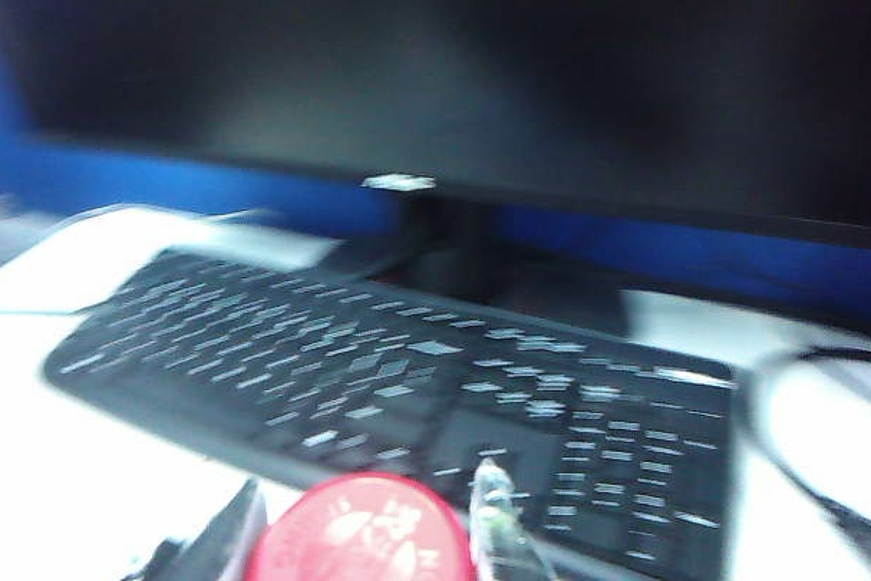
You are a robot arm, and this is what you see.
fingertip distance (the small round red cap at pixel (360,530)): 0.9 cm
